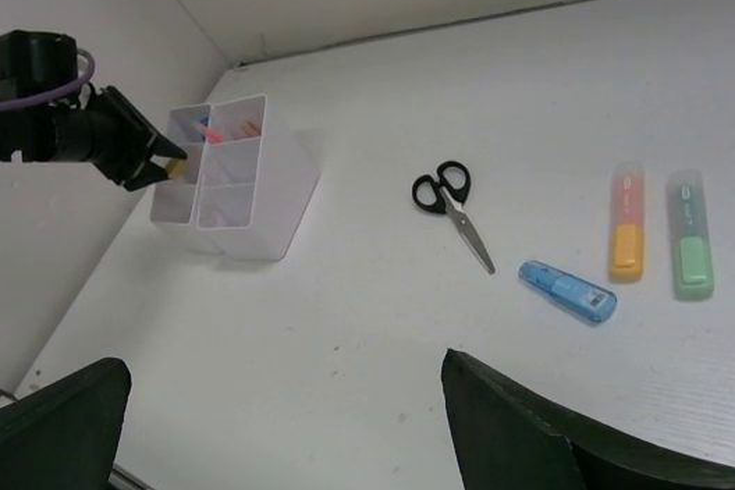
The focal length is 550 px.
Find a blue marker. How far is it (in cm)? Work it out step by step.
Pixel: (589, 301)
Edges: (521, 266), (613, 312)
Size in the image = sqrt((613 - 521)**2 + (312 - 266)**2) = 103 px
Actual size ~ 8.6 cm
Distance = focal length * actual size / size in the image = 550 * 8.6 / 103 = 45.9 cm
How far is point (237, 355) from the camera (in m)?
0.629
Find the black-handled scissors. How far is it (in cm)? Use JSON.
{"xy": [450, 196], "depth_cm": 57.9}
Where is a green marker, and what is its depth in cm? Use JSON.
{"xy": [692, 255], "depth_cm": 40.9}
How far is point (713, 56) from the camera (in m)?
0.509
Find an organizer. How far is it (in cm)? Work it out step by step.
Pixel: (237, 201)
Edges: (223, 252), (254, 96)
Size in the image = sqrt((254 - 223)**2 + (252 - 96)**2) = 159 px
Actual size ~ 19.2 cm
Distance = focal length * actual size / size in the image = 550 * 19.2 / 159 = 66.4 cm
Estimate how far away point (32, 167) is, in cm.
84.6
